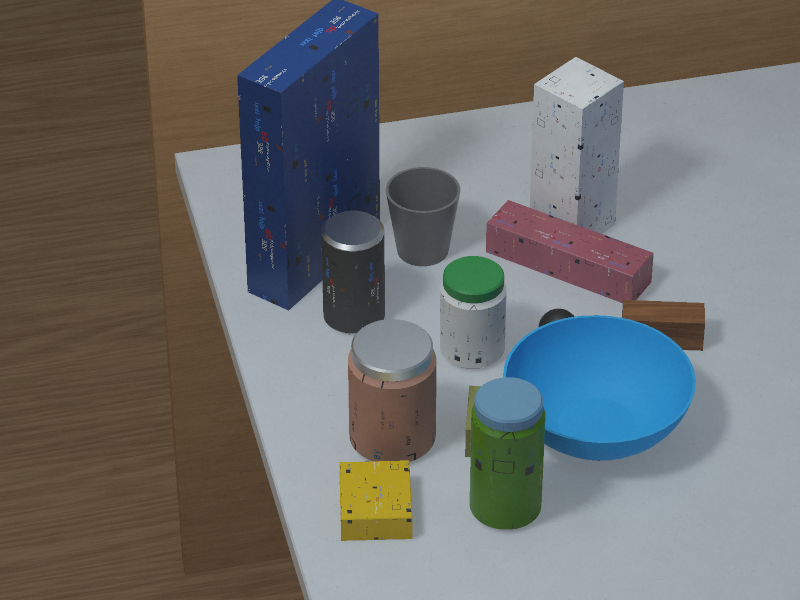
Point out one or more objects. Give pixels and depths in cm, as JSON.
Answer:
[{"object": "bowl", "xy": [604, 384], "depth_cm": 287.2}, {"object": "jar", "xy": [472, 312], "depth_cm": 284.7}]

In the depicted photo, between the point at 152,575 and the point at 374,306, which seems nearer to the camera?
the point at 374,306

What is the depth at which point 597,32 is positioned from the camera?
11.014ft

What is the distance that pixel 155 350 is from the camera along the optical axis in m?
4.129

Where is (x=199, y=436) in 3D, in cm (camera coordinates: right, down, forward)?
(-26.1, 17.8, 361.7)

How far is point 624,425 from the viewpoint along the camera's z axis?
2.831m

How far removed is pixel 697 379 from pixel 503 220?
0.964 ft

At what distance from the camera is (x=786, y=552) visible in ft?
8.849

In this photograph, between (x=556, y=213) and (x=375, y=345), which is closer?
(x=375, y=345)

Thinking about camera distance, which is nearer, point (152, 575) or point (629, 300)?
point (629, 300)

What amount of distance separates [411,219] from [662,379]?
1.102 ft

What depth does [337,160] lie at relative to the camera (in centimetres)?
294.4

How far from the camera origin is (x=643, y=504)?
9.018 feet

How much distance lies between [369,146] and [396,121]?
0.253 metres

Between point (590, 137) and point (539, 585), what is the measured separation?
21.40 inches

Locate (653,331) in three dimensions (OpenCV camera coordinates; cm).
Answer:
(26.0, 3.2, 284.9)

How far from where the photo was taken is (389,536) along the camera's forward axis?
2707 mm

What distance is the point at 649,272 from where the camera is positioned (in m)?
2.996
